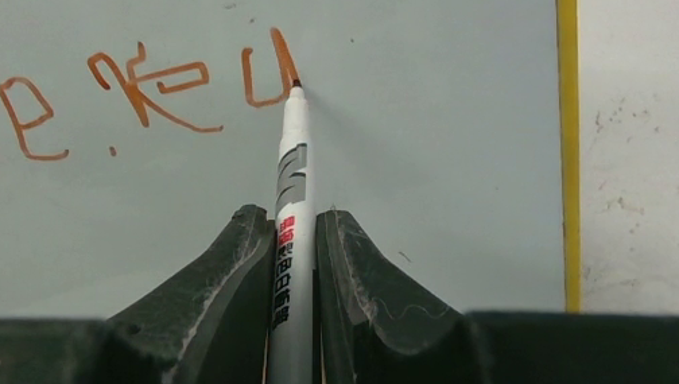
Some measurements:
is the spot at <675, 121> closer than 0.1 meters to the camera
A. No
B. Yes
A
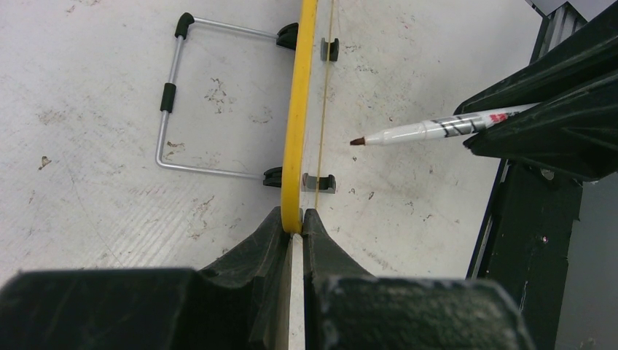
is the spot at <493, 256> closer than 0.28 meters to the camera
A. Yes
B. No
B
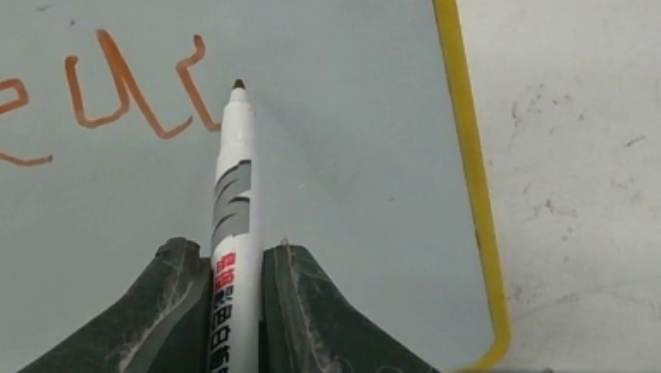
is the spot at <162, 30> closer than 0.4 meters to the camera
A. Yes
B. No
A
